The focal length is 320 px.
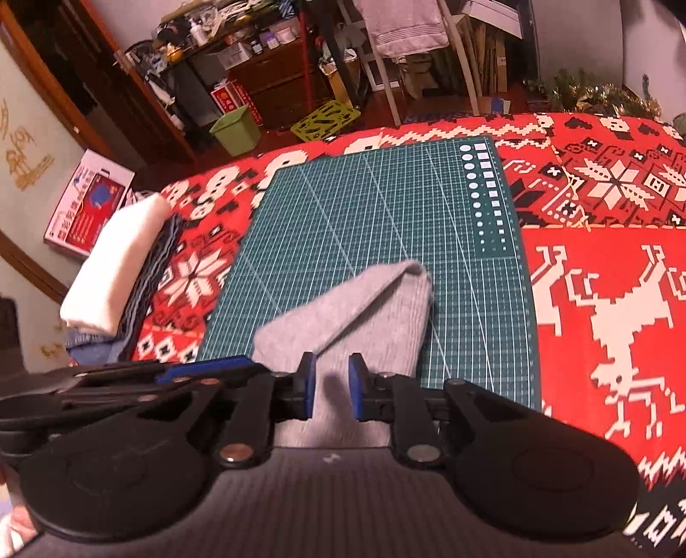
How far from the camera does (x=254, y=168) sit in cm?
48.6

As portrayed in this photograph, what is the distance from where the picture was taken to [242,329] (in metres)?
0.296

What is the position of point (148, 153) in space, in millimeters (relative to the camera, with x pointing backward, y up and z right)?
(-2432, 1187, -1694)

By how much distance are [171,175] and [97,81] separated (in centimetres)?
128.6

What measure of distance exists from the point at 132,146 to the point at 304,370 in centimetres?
329.0

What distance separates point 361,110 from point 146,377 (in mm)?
1681

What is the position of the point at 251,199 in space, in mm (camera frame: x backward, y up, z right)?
(-431, 117, -112)

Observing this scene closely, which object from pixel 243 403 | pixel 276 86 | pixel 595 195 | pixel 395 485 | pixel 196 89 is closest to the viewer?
pixel 395 485

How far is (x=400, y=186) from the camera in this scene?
331mm

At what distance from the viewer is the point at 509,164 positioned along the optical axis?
295mm

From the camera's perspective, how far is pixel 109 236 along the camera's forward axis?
40.5cm

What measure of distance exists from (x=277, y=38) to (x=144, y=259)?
1.635m

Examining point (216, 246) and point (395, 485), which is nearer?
point (395, 485)

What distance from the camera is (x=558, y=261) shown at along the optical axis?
0.215 m

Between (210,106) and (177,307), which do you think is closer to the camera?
(177,307)

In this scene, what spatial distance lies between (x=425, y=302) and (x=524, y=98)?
1585mm

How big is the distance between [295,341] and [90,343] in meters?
0.380

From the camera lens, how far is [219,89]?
5.778 feet

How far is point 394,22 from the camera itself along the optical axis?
0.804m

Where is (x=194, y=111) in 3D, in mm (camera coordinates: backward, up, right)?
(-2124, 1363, -1093)

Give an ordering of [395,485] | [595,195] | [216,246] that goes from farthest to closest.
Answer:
[216,246] > [595,195] > [395,485]

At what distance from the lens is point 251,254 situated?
35.6cm
